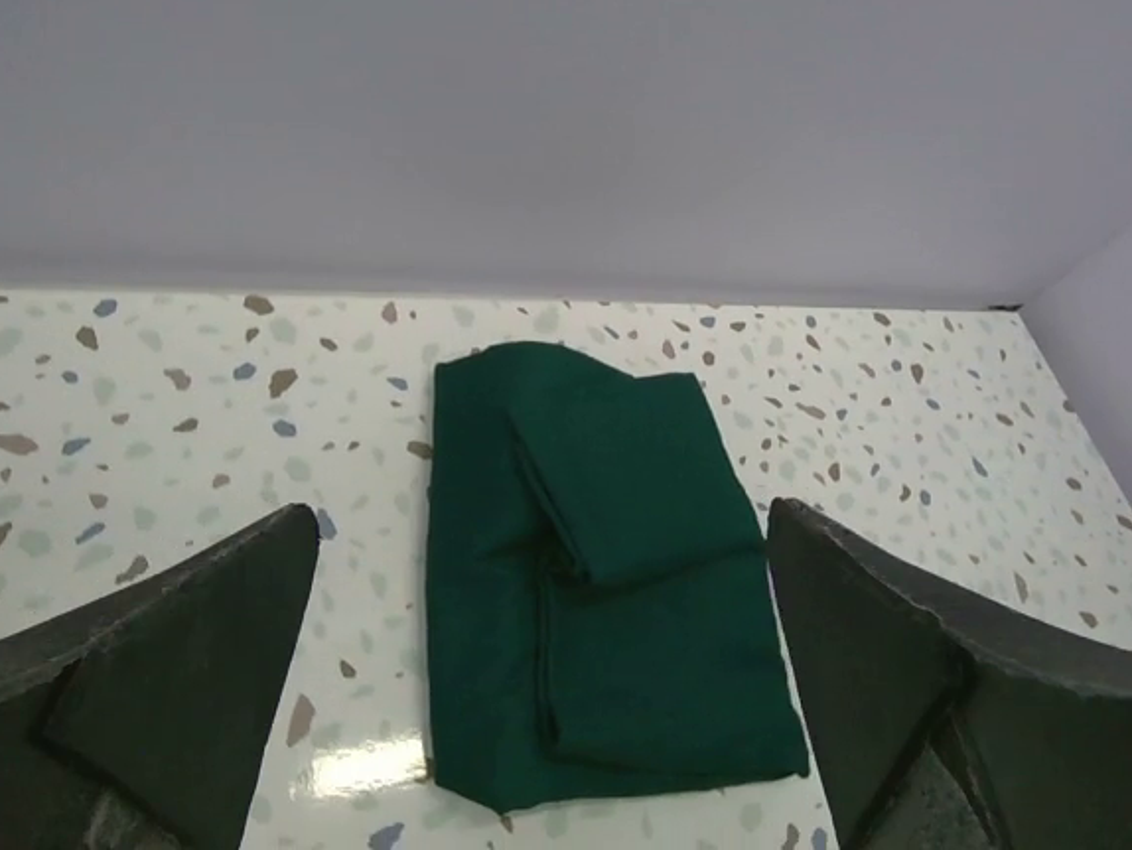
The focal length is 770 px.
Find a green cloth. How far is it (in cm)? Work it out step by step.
Location: (604, 657)
Opposite edges: (574, 352), (624, 795)
Apparent span = sqrt((624 - 574)^2 + (795 - 352)^2) = 446 px
Physical span: about 28.3 cm
Distance = focal length * physical span / apparent span = 770 * 28.3 / 446 = 48.9 cm
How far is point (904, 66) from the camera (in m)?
0.535
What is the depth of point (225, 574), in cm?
10.7
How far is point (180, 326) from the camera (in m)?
0.526
